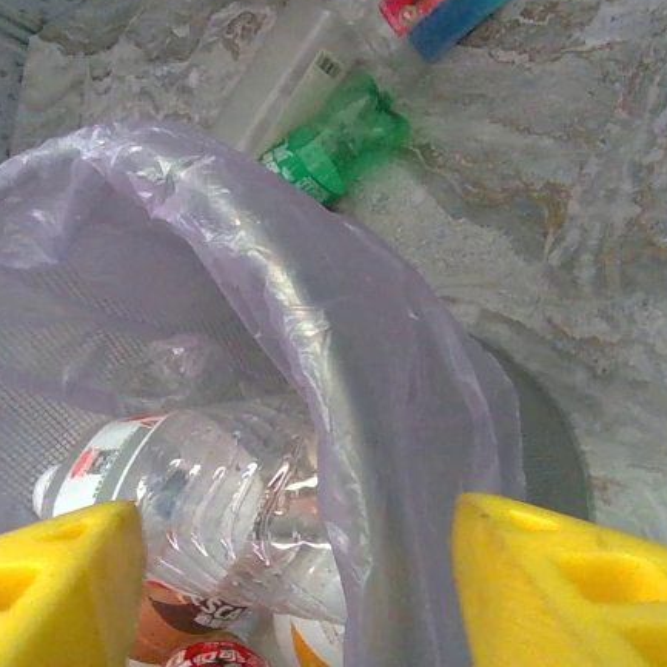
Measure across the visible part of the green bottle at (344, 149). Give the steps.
True size ~ 5.5 cm
Endpoints: (314, 116), (365, 172)
Apparent size = sqrt((365 - 314)**2 + (172 - 116)**2) = 76 px
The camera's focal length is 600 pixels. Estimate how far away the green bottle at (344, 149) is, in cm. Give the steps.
Depth = focal length * true size / apparent size = 600 * 5.5 / 76 = 43.4 cm
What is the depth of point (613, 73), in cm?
36.3
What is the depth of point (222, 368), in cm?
31.9
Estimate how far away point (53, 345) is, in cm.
28.8
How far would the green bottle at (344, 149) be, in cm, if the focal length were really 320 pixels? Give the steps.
Depth = focal length * true size / apparent size = 320 * 5.5 / 76 = 23.2 cm
